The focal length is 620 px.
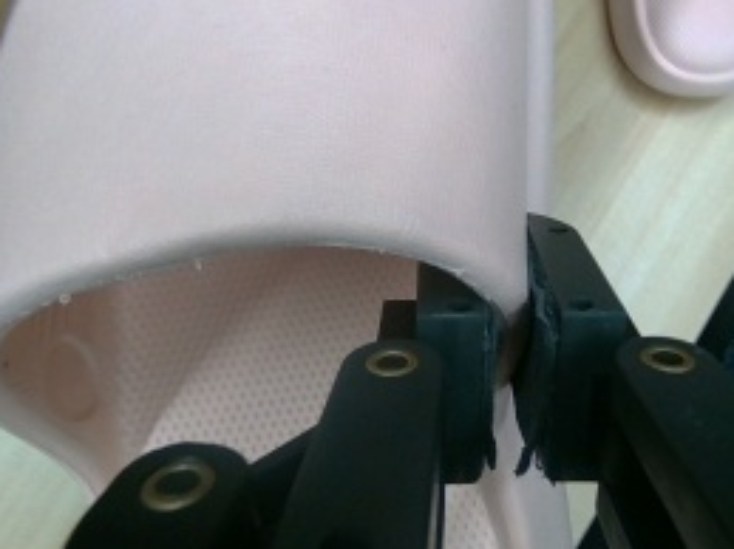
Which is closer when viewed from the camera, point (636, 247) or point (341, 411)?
point (341, 411)

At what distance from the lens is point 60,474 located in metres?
0.356

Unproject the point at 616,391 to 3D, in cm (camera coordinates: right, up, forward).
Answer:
(3.1, -1.5, 7.4)

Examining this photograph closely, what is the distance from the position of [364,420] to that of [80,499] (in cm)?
34.1

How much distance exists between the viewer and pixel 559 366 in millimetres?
83

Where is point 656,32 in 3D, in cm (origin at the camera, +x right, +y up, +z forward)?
(15.5, 13.1, 31.4)

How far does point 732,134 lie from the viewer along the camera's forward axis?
0.335m

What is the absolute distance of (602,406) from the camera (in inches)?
3.24

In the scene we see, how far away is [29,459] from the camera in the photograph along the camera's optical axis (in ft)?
1.170

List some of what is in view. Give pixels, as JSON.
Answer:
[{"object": "strap wall", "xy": [279, 114]}]

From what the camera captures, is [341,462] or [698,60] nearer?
[341,462]

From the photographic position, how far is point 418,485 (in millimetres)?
59

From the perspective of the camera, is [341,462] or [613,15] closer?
[341,462]

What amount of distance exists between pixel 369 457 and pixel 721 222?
0.343 meters

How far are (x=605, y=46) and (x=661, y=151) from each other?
7.0 cm

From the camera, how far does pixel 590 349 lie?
0.267 feet

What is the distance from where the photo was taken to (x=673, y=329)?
0.333m

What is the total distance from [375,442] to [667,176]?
1.086 feet
